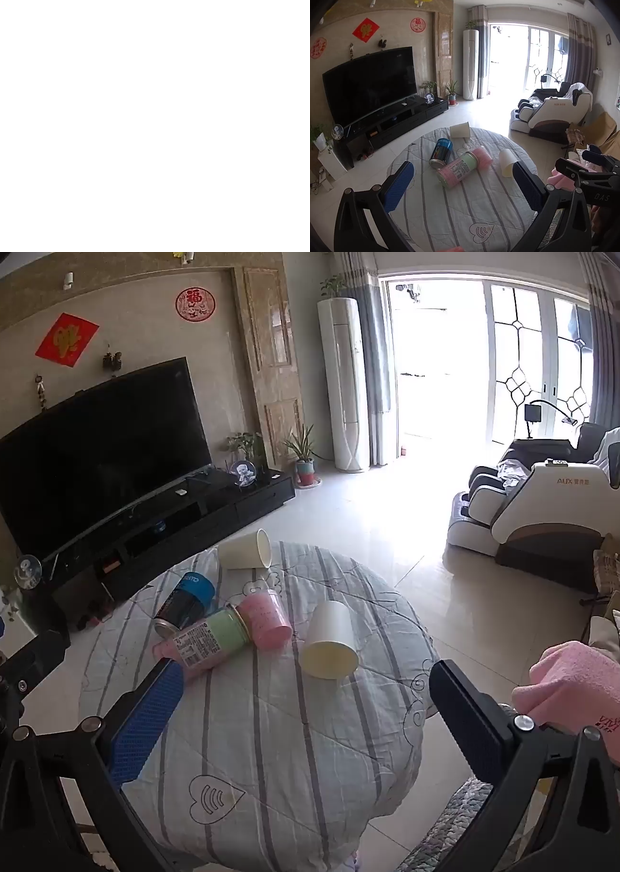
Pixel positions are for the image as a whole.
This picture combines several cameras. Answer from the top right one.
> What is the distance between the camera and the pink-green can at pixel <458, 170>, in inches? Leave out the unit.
13.4
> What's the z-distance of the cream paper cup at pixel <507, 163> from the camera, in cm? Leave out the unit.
35.4
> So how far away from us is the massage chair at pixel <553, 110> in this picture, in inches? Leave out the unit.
50.4
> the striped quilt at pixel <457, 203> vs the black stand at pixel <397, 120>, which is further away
black stand
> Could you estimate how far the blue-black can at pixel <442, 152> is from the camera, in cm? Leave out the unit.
40.4
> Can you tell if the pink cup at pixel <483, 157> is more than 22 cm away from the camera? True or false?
true
